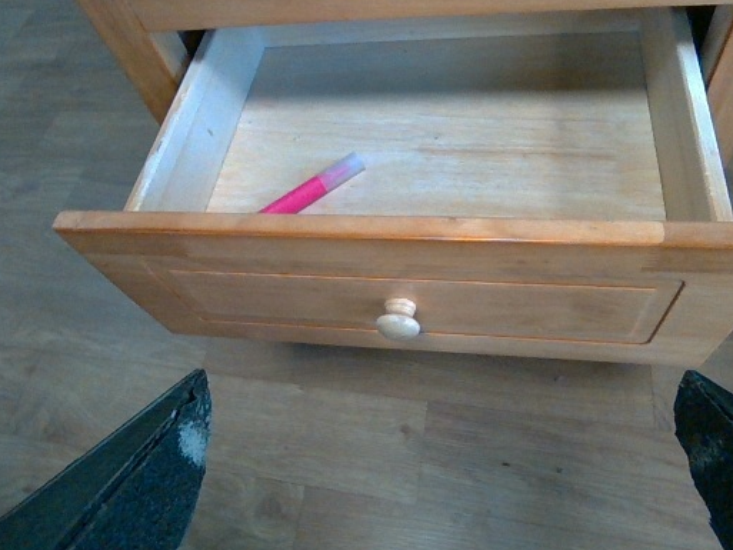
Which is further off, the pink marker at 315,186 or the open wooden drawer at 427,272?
The pink marker is deeper.
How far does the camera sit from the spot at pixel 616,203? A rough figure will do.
Roughly 15 in from the viewpoint.
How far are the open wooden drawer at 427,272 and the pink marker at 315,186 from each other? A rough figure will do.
Estimated: 6 in.
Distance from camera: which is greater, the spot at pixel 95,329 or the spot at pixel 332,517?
My answer is the spot at pixel 95,329.
